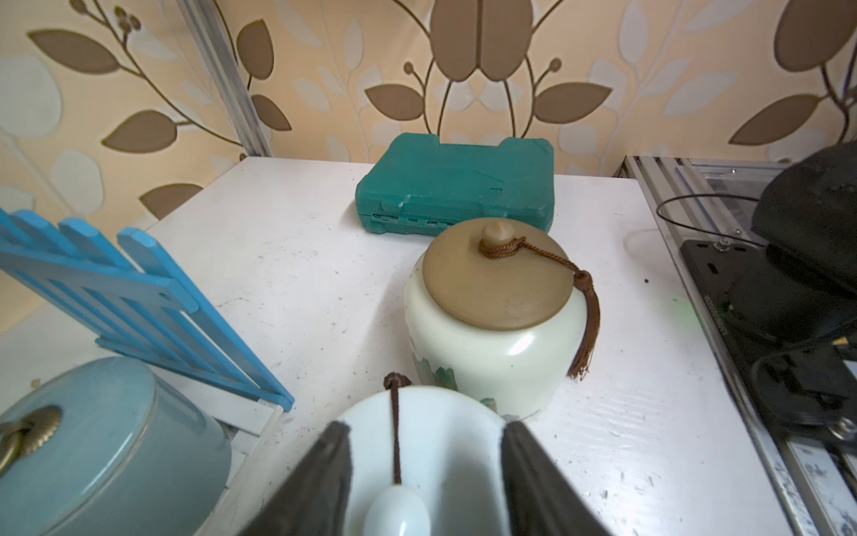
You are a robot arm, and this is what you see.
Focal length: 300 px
**how long the flat gold lid seen at [491, 291] in real life
I need it in cm.**
9.3 cm or so.

**Would the flat gold lid seen at [491, 291] go between two walls 8 cm apart?**
yes

**How far away from the viewer does the flat gold lid seen at [491, 291] sit, in cm?**
17.7 cm.

